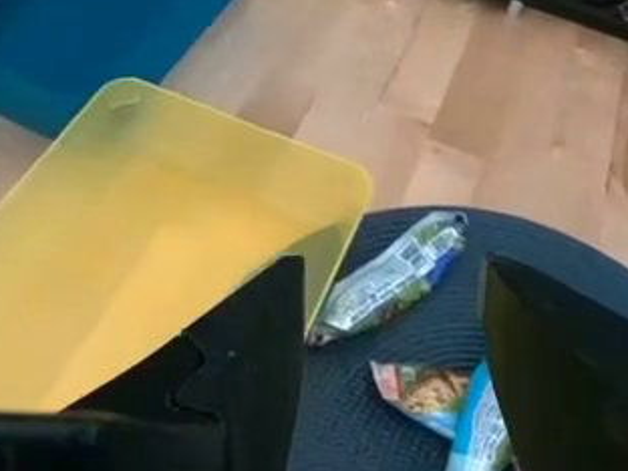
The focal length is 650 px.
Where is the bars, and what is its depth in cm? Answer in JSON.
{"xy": [389, 280], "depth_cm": 40.7}
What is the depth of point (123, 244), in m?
0.428
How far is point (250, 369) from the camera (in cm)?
6.7
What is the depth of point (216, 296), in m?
0.413
